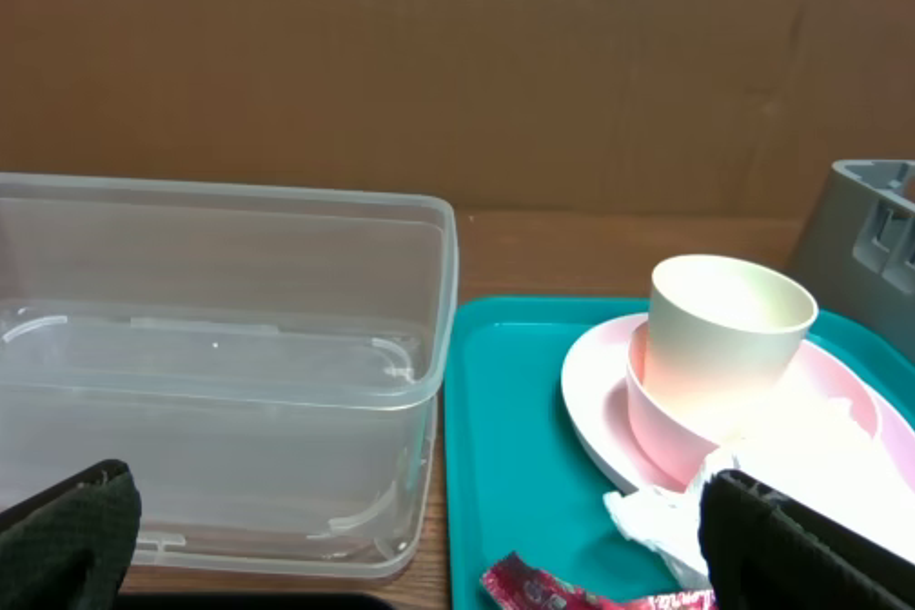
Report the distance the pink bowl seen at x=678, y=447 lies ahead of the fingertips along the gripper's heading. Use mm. About 143 mm, forward only.
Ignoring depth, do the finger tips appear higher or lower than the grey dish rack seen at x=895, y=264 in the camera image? The finger tips are lower in the camera image.
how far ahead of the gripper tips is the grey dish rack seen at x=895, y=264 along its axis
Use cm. About 29.4 cm, forward only.
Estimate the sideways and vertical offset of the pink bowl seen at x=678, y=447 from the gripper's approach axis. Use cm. The in-plane displacement from the gripper axis to the pink bowl seen at x=678, y=447 amounts to 12.0 cm to the right and 11.7 cm down.
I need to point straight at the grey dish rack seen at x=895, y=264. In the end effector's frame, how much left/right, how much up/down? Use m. You'd move 0.323 m to the right and 0.090 m down.
